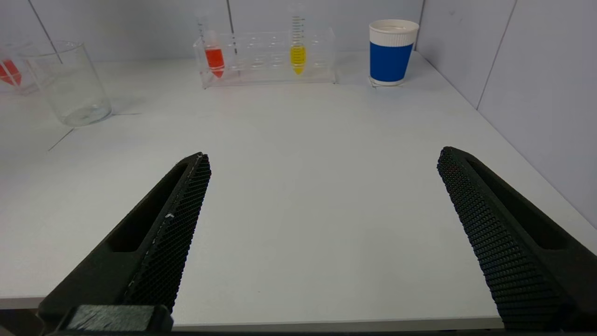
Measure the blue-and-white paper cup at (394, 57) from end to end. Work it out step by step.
Physical span ≈ 10.7 cm
Edges: (394, 19), (394, 85)
Span in the image = 85 - 19 = 66 px
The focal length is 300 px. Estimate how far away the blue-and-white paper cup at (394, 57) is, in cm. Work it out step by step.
Depth = focal length · physical span / span in the image = 300 · 10.7 / 66 = 48.6 cm
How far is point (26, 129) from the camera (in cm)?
44.3
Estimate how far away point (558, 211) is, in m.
0.284
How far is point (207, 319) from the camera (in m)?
0.214
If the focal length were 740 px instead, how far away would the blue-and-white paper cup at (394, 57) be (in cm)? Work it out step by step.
Depth = focal length · physical span / span in the image = 740 · 10.7 / 66 = 120.0 cm
